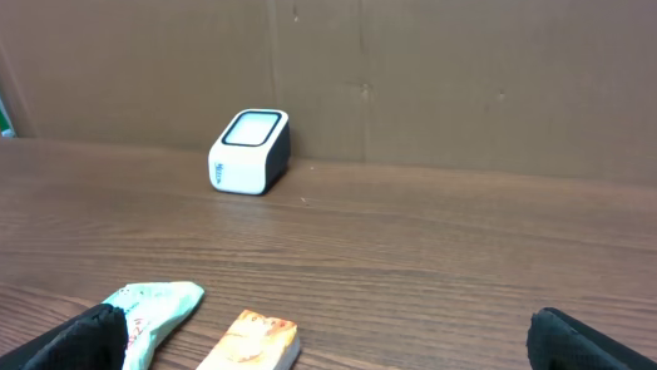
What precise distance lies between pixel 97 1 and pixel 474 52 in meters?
0.637

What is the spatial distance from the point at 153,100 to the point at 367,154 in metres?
0.415

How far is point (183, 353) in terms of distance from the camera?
32.7 centimetres

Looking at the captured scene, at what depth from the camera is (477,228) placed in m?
0.460

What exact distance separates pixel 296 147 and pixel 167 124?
0.875 feet

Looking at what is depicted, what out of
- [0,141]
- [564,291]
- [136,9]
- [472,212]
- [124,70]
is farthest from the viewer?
[0,141]

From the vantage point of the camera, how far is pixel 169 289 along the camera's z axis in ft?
1.211

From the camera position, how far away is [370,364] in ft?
1.006

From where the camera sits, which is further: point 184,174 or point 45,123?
point 45,123

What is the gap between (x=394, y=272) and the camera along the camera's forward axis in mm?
400

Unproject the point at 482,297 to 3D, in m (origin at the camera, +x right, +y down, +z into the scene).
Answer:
(0.138, 0.101, 0.362)

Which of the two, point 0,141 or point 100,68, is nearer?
point 100,68

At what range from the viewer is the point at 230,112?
70.4 centimetres

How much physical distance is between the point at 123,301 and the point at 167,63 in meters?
0.488

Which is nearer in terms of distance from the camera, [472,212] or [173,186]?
[472,212]

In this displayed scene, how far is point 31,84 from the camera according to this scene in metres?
0.856

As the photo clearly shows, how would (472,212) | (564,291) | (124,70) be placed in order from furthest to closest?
(124,70), (472,212), (564,291)

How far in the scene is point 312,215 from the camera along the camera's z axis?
20.16 inches

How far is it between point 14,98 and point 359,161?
2.589ft

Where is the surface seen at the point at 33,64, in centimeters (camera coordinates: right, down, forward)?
(-60.1, -24.5, 82.8)

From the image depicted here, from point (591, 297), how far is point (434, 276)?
135 mm

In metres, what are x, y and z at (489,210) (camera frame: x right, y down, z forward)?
(0.198, 0.031, 0.496)

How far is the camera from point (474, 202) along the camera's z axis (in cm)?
51.4
